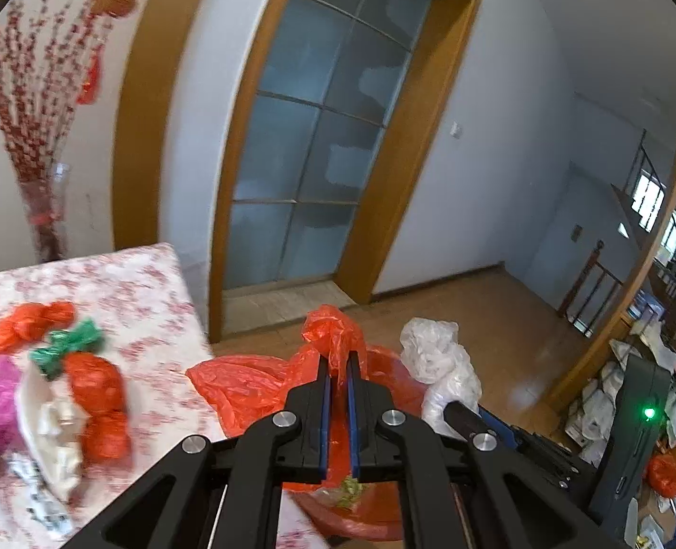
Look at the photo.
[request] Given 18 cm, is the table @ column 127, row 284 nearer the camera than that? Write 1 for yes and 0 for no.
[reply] 0
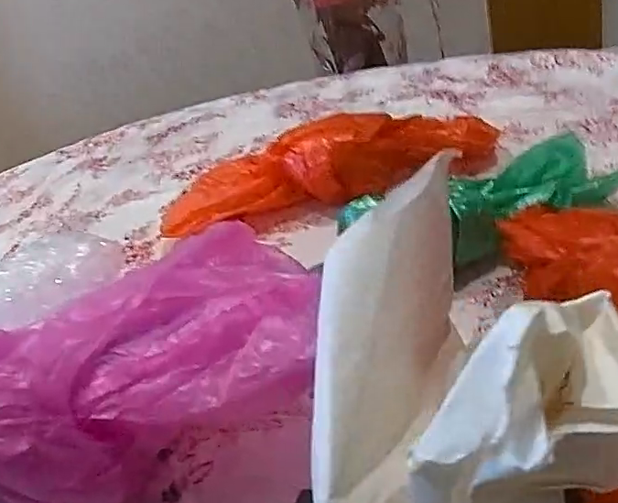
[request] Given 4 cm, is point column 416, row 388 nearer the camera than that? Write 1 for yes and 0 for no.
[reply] 0
